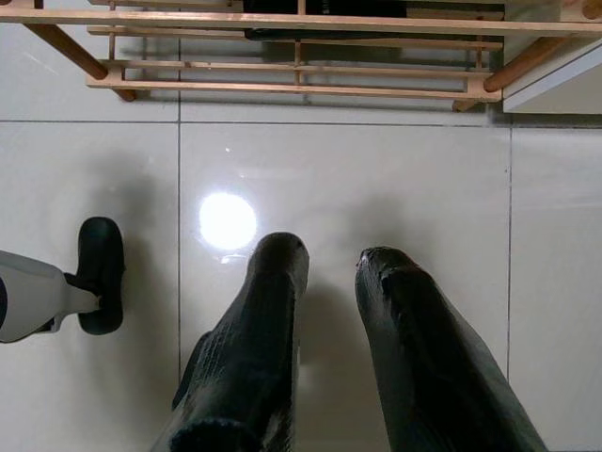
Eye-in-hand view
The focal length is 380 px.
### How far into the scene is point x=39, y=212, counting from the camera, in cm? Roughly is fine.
around 66 centimetres

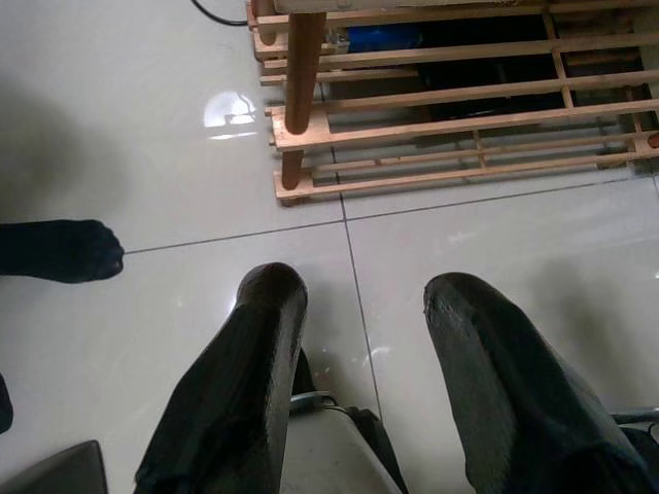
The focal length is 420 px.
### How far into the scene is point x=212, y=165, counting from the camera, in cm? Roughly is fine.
around 67 centimetres

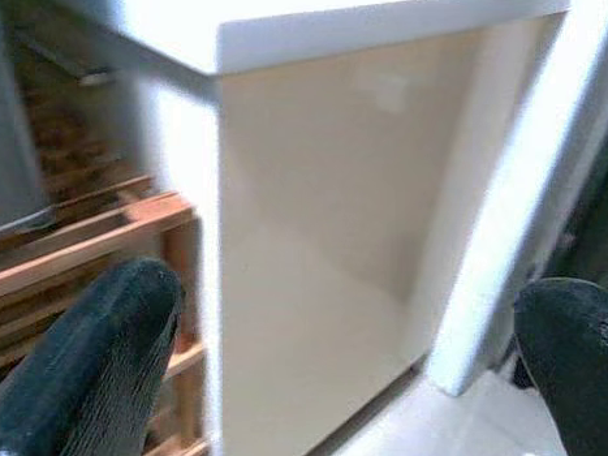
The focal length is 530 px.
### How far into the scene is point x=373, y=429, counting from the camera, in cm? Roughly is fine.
around 99 centimetres

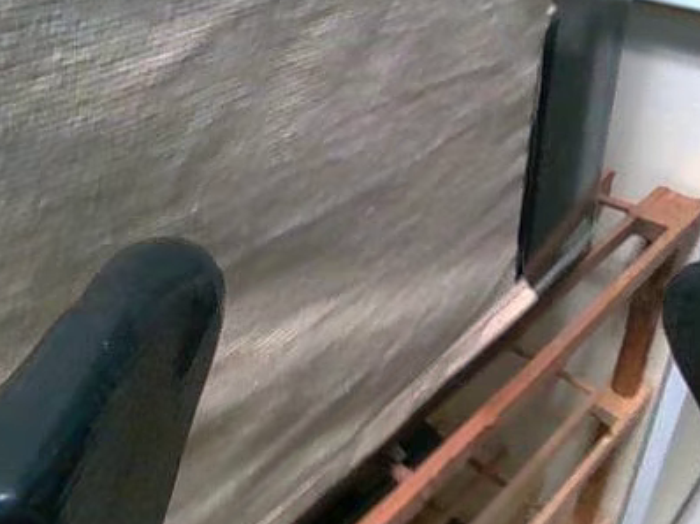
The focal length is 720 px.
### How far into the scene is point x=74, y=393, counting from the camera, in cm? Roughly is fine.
around 7 centimetres

